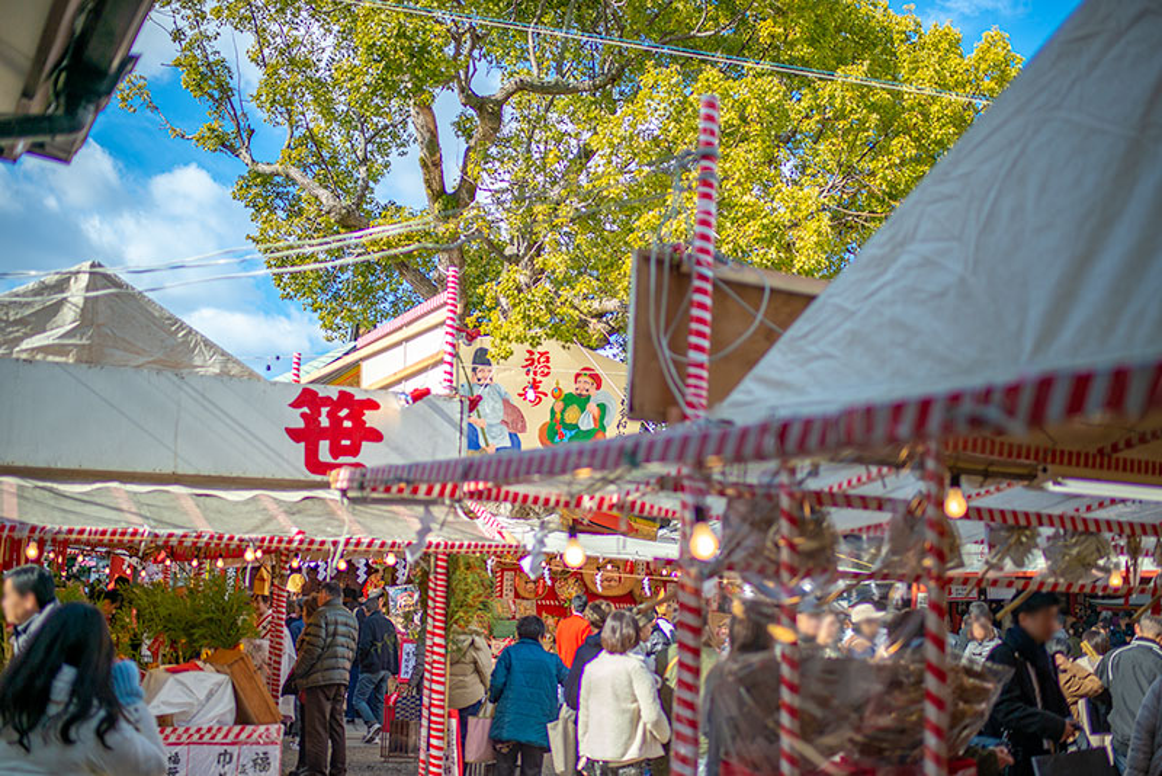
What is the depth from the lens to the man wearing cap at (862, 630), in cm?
689.8
